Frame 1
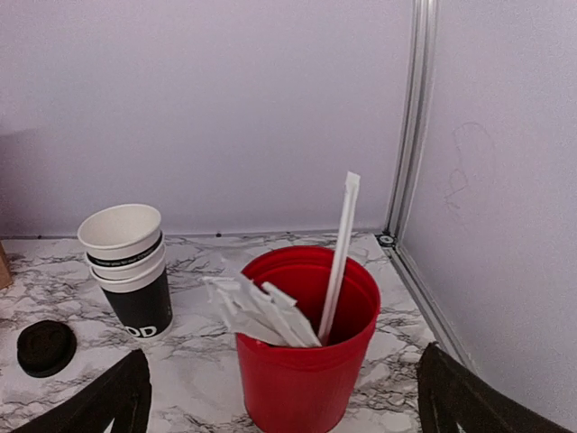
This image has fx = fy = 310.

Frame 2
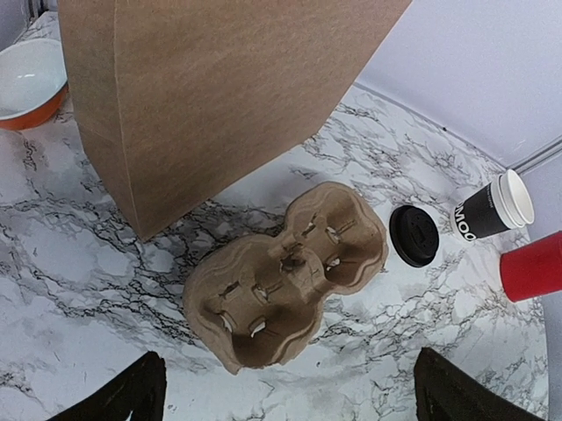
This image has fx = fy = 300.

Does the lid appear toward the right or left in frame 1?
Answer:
left
